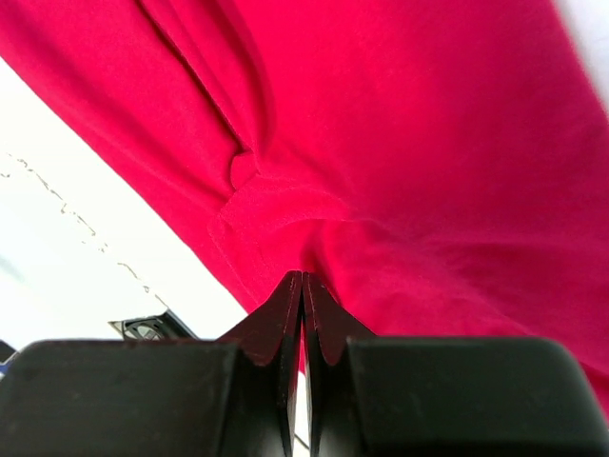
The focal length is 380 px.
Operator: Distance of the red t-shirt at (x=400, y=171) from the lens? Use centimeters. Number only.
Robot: 15.3
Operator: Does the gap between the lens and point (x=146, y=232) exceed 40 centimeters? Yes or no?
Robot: No.
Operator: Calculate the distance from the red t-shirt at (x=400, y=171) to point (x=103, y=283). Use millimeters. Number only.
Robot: 298
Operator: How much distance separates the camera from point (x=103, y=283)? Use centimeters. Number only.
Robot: 34.0
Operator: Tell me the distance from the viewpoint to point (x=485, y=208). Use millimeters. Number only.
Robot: 151
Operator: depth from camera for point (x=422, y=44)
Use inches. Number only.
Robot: 4.9
